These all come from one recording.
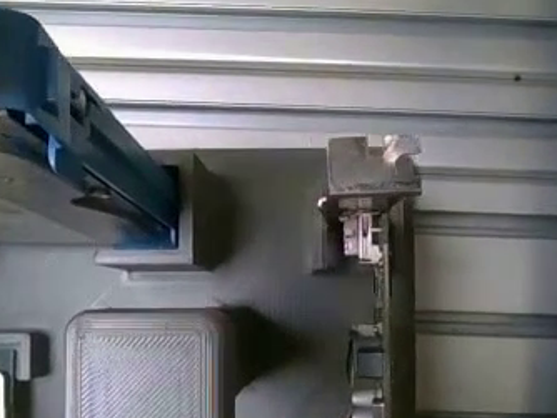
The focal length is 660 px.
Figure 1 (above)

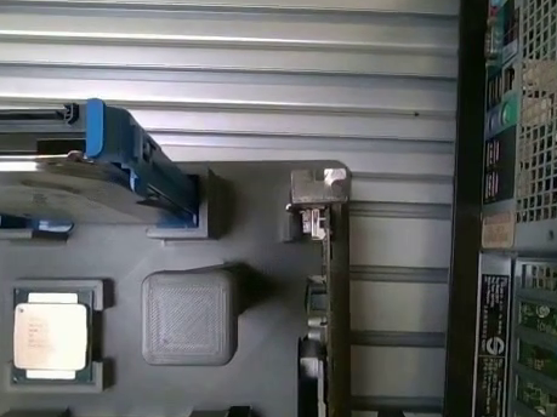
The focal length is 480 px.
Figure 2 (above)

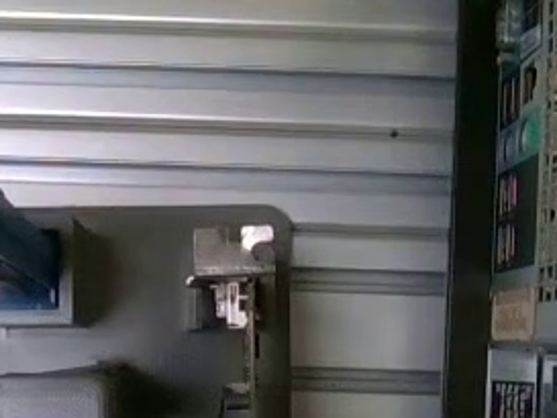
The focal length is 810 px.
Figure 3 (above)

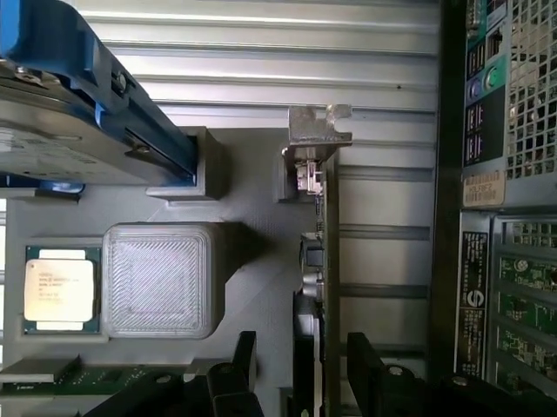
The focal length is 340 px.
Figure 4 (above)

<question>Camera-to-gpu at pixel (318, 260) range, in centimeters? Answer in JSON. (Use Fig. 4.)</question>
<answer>{"value_cm": 15.1}</answer>
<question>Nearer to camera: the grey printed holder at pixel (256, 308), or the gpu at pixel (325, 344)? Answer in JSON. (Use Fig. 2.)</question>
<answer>{"value": "gpu"}</answer>
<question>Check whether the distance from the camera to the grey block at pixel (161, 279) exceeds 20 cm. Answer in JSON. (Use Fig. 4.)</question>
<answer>{"value": false}</answer>
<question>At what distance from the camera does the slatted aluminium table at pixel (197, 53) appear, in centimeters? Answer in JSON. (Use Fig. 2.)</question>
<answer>{"value_cm": 30.2}</answer>
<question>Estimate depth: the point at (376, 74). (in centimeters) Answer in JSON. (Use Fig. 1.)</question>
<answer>{"value_cm": 26.6}</answer>
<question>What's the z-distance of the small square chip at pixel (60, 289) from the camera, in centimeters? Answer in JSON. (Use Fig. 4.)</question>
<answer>{"value_cm": 20.3}</answer>
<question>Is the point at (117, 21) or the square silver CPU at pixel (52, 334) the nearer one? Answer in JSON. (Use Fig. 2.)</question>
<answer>{"value": "square silver CPU at pixel (52, 334)"}</answer>
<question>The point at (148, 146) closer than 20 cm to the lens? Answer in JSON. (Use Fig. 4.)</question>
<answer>{"value": true}</answer>
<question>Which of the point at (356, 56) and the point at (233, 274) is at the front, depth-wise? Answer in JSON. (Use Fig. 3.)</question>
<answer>{"value": "point at (233, 274)"}</answer>
